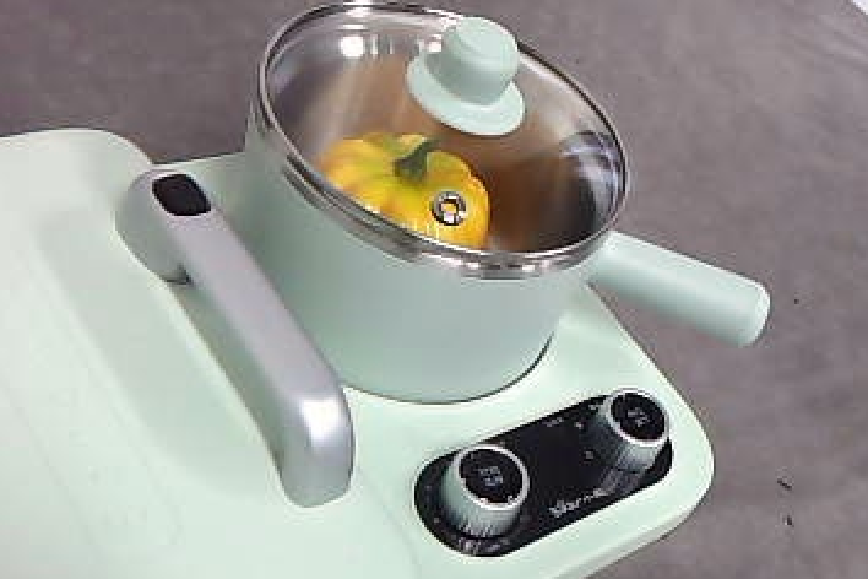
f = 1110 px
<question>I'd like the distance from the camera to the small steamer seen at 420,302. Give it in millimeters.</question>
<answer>approximately 425 mm</answer>
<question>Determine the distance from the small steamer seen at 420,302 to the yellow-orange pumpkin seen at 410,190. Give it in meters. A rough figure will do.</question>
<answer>approximately 0.04 m</answer>
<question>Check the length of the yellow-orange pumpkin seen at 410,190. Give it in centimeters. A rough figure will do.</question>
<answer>approximately 7 cm</answer>
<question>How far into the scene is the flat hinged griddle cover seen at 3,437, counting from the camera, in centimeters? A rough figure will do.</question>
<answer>approximately 36 cm</answer>
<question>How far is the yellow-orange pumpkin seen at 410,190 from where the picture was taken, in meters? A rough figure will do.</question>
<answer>approximately 0.42 m</answer>
